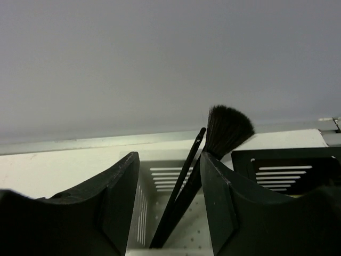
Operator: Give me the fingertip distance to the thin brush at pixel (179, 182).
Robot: 4.9 centimeters
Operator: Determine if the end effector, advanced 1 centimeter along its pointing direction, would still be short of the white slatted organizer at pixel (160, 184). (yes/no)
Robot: Yes
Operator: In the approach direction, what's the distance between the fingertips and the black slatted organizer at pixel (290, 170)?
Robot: 2.1 centimeters
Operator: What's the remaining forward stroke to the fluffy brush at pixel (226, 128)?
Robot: 2.7 centimeters
